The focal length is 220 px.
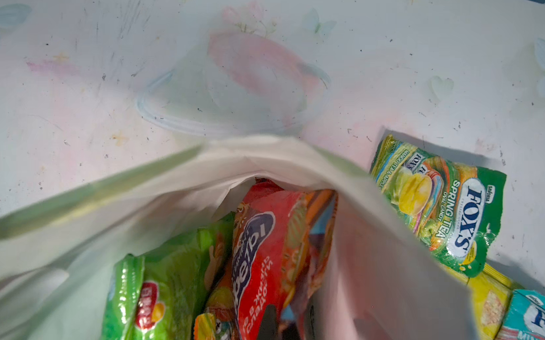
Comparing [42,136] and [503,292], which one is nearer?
[503,292]

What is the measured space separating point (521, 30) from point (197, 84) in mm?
484

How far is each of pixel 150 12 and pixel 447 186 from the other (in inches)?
18.43

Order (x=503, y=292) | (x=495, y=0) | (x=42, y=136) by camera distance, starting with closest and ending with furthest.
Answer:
(x=503, y=292) → (x=42, y=136) → (x=495, y=0)

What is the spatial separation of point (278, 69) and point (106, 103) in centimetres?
25.2

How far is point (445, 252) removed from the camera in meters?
0.277

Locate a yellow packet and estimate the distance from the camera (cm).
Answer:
[491, 303], 27.4 cm

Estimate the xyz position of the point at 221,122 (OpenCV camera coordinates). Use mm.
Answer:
(-73, -62, 324)

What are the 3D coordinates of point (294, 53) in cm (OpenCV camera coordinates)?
(3.3, -15.7, 33.6)

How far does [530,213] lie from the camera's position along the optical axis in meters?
0.314

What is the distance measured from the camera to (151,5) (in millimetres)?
343

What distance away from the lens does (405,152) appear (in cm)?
29.9

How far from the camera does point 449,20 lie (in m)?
0.345

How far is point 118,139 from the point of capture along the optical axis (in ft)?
1.051

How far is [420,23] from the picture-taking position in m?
0.343

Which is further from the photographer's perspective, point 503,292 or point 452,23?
point 452,23

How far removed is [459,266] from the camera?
0.276 meters

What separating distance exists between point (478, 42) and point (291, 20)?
0.278 meters

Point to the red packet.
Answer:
[257,266]
